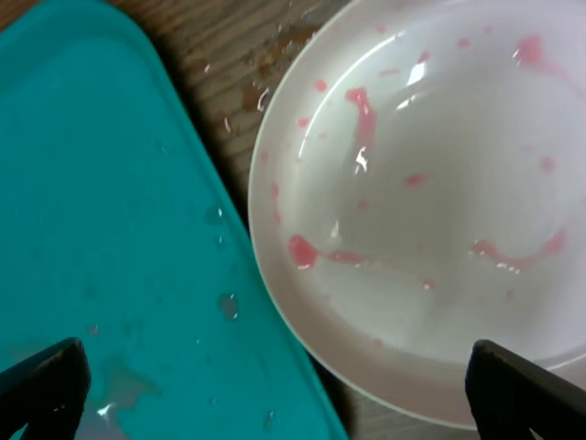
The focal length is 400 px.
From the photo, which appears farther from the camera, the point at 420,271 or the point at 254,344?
the point at 254,344

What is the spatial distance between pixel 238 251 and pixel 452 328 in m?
0.109

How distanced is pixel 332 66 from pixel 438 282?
0.348 feet

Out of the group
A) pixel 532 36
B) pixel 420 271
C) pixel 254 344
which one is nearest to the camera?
pixel 532 36

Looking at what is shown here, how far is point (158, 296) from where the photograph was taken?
22.2cm

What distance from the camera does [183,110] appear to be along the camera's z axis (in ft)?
0.608

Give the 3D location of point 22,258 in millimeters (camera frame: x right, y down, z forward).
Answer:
(-166, 24, 234)

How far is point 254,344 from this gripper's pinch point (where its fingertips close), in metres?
0.129

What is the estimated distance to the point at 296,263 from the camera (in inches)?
7.43

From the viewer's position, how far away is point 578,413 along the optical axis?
0.064 m

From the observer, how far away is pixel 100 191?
210mm

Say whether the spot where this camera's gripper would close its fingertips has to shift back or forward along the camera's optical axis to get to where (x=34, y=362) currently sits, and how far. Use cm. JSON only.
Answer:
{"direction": "back", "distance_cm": 1.9}

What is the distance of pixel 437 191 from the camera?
6.80 inches

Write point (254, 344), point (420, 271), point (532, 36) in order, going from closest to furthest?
1. point (532, 36)
2. point (420, 271)
3. point (254, 344)

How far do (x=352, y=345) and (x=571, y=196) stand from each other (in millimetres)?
112

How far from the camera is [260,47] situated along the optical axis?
6.90 inches

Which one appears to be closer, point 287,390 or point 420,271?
point 420,271

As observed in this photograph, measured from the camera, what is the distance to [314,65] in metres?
0.162

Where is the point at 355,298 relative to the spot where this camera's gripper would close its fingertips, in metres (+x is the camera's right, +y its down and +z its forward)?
(0.034, 0.003, 0.096)

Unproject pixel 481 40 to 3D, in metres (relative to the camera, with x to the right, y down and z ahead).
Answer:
(0.073, -0.069, 0.154)

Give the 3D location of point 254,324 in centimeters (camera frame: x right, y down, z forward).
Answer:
(-2.1, 5.7, 21.5)

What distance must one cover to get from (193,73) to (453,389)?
7.47 inches

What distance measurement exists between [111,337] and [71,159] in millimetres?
109

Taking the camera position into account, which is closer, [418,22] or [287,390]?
[418,22]

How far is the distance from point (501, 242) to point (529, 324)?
0.130 ft

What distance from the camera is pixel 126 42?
0.184 metres

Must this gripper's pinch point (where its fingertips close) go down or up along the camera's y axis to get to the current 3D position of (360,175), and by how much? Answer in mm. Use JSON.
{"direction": "up", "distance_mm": 54}
